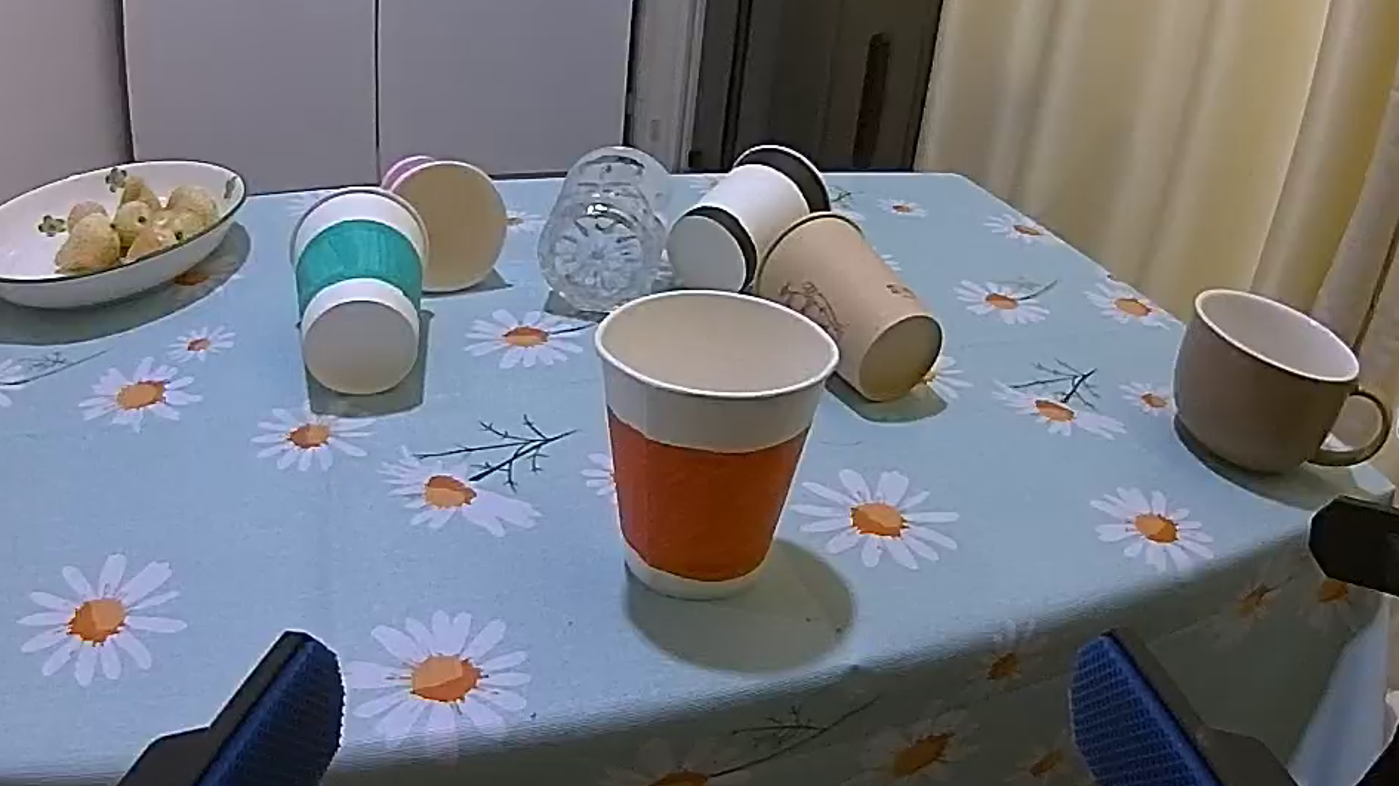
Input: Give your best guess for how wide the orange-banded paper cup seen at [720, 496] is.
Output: 0.06 m.
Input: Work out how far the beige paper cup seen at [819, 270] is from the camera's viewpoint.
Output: 0.46 m.
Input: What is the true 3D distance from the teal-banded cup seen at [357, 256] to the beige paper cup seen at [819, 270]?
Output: 0.23 m.
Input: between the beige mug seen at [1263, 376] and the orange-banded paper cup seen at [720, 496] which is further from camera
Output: The beige mug.
